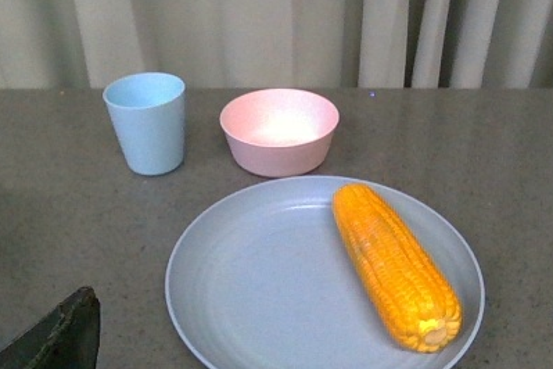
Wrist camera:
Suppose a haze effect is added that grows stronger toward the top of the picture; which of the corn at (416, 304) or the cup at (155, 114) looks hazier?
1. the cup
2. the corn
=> 1. the cup
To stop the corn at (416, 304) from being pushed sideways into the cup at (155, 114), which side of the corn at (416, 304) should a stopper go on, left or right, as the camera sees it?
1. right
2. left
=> 2. left
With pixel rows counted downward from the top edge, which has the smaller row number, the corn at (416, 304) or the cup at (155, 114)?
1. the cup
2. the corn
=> 1. the cup
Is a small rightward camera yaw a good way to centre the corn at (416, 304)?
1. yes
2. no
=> 1. yes
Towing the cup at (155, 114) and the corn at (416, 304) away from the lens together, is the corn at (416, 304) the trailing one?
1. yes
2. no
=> 1. yes
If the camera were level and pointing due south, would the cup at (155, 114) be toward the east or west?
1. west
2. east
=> 2. east
